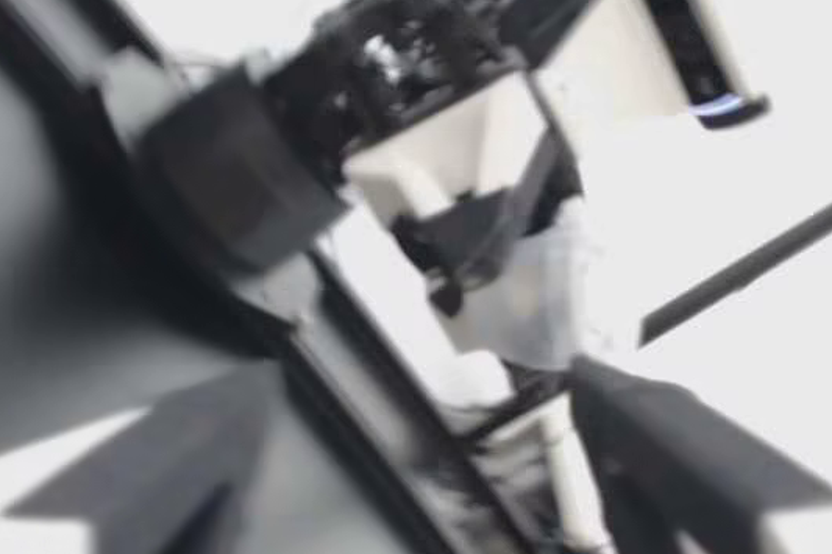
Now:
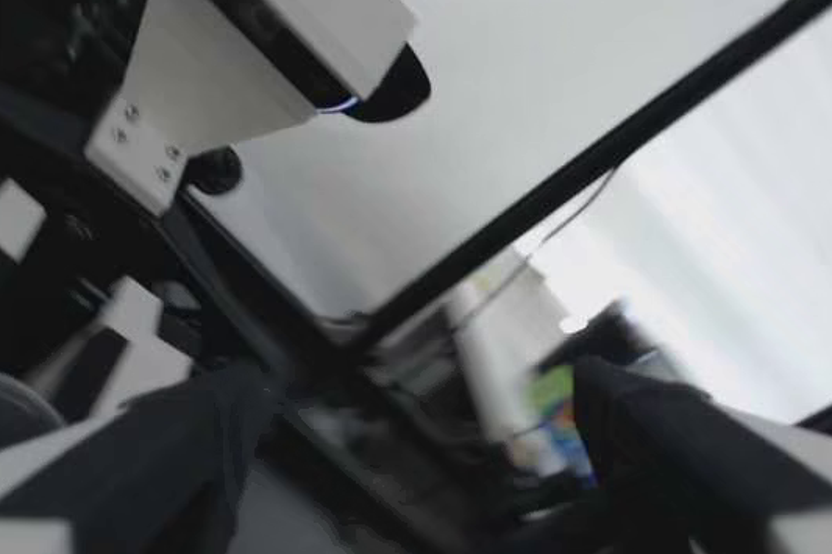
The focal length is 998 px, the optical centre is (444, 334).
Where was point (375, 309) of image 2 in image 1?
[490, 404]
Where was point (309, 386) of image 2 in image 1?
[425, 465]
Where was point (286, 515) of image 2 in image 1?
out of view
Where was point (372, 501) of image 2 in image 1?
out of view
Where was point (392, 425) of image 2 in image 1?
[493, 515]
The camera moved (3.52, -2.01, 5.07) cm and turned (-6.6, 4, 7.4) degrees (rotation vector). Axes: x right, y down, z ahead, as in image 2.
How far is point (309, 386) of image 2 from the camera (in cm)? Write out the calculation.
Match in image 1: (425, 465)
Lens distortion: small
With the camera's turn undone = (425, 465) rotated by (6.6, -4, -7.4) degrees = (365, 356)
Disparity in x = 365 - 309 = 56 px
Pixels from centre = 365 - 444 = -79 px
Depth = (focal length * move right - pixels from centre * move ahead) / disparity = (998 * 3.52 - (-79) * 5.07) / 56 = (3512.96 - (-400.53)) / 56 = 3913.49 / 56 = 69.9 cm
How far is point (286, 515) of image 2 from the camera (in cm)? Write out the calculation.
Match in image 1: out of view, so can't triangulate
Estimated depth: about 56.5 cm
